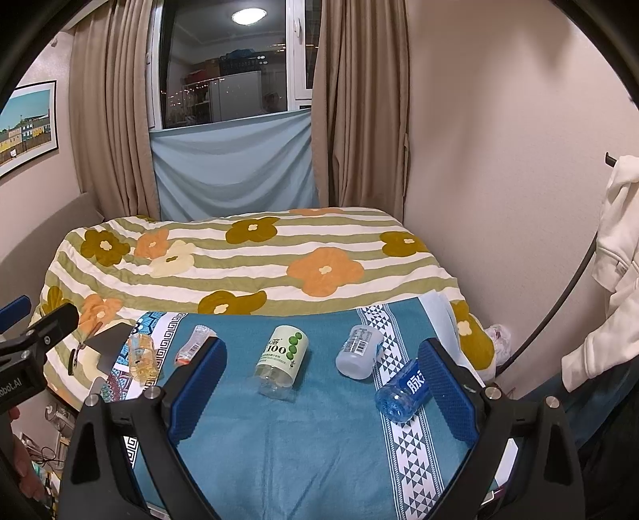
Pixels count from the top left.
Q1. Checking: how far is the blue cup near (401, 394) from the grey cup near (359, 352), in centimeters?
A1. 9.2 cm

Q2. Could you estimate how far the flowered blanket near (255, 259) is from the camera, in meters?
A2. 0.973 m

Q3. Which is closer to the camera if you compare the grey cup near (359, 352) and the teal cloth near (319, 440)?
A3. the teal cloth

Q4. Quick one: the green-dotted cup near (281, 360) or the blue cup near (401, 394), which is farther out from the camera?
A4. the green-dotted cup

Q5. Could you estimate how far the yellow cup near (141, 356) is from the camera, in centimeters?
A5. 32.6 cm

